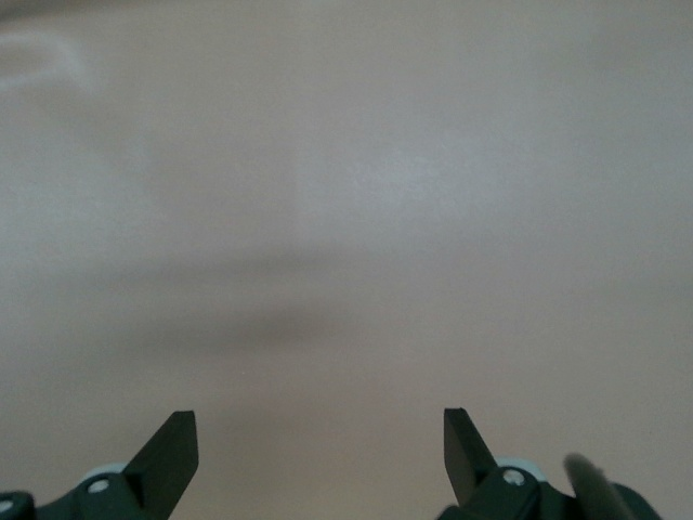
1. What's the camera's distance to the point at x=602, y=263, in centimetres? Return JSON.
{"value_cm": 60}
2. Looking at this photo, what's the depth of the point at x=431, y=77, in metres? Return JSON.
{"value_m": 0.58}
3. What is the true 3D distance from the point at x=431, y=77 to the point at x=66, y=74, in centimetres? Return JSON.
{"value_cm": 51}
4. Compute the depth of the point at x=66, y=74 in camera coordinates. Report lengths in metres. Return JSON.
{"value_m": 0.58}
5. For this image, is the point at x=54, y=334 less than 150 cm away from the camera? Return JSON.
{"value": true}
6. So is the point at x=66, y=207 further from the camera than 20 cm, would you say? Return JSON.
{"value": true}
